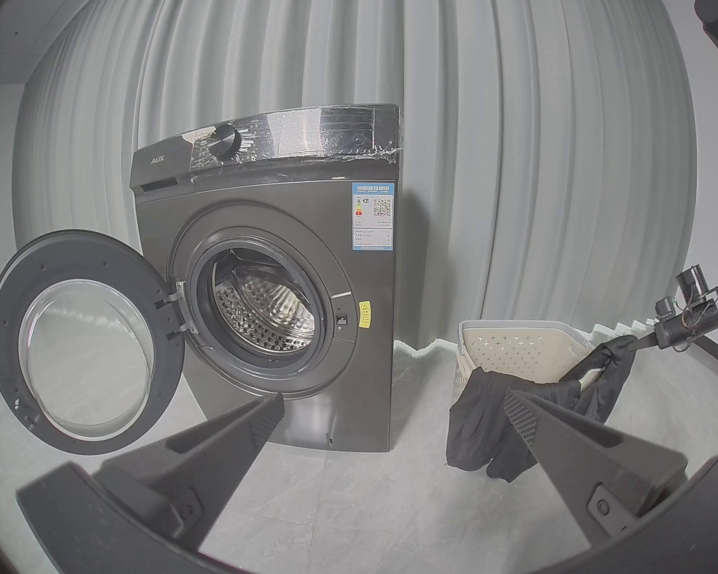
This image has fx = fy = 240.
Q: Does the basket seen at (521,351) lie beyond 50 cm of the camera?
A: Yes
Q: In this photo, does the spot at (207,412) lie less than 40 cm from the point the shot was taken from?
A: No
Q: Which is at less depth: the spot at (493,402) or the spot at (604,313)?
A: The spot at (493,402)
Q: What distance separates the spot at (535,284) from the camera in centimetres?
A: 93.6 cm
